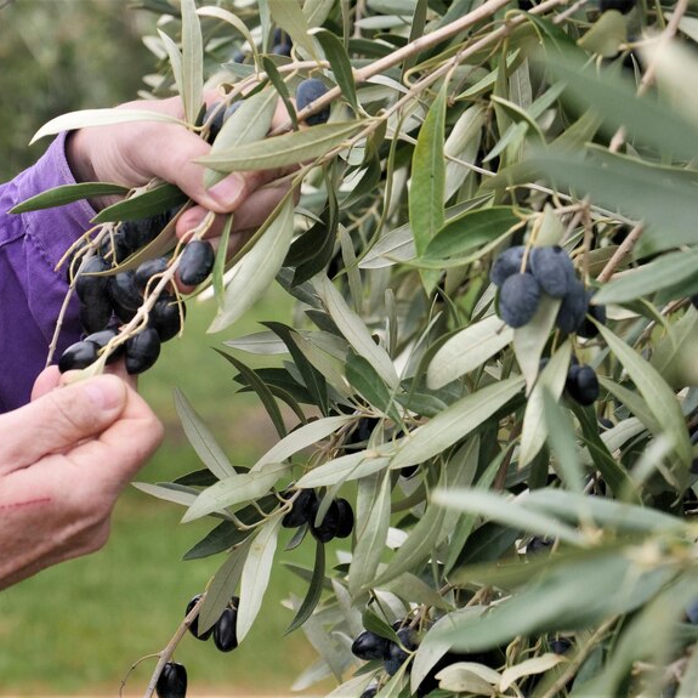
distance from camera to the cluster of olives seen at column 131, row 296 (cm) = 80.1
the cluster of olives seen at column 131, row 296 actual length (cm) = 8.3
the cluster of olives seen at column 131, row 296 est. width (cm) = 5.3
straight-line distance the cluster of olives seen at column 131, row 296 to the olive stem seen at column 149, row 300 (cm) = 4.6
